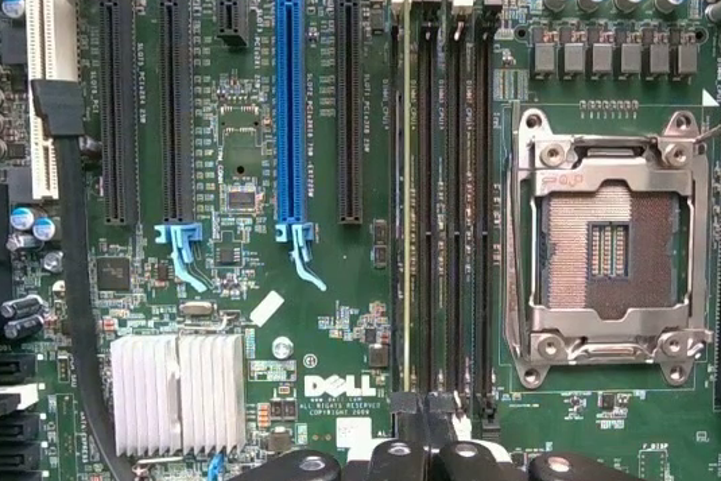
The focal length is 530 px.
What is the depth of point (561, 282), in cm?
19.6
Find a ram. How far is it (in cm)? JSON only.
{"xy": [404, 174], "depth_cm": 19.1}
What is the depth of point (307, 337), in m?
0.197
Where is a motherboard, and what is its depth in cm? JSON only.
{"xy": [249, 134], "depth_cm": 19.3}
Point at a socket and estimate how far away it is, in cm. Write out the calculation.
Location: (613, 248)
Opposite edges: (612, 364), (616, 133)
Span in the image = sqrt((616 - 612)^2 + (364 - 133)^2) = 231 px
Physical span: about 8.5 cm
Distance from the camera = focal length * physical span / span in the image = 530 * 8.5 / 231 = 19.5 cm
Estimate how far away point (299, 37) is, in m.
0.185
